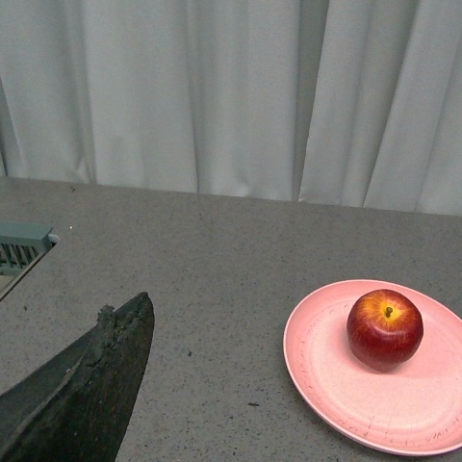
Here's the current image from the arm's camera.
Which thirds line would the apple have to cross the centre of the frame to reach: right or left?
Left
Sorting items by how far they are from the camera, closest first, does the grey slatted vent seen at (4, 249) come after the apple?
Yes
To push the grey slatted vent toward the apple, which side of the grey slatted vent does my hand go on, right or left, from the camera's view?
Left
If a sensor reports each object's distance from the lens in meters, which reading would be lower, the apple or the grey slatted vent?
The apple
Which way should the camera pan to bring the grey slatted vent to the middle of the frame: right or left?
Left
